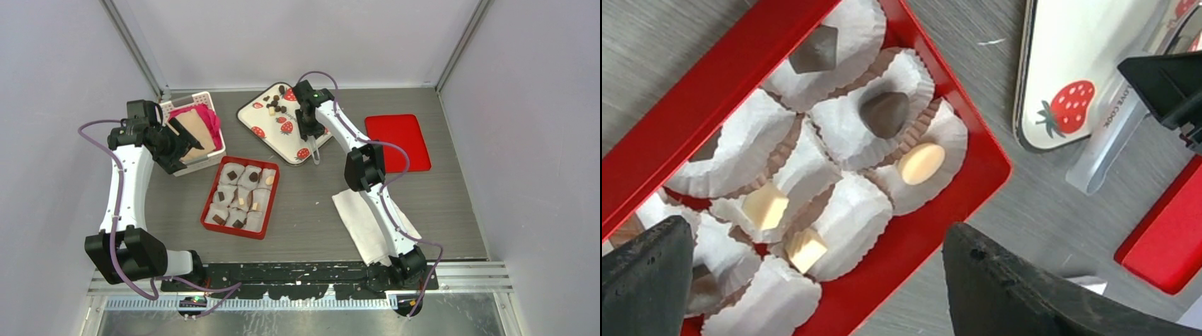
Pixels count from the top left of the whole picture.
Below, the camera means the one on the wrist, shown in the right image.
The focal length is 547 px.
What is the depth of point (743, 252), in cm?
36.9
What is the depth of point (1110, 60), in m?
0.464
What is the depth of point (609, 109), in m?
0.306
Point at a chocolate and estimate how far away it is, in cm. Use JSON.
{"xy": [885, 114], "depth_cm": 36.5}
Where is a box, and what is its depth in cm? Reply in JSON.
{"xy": [669, 147], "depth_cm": 28.0}
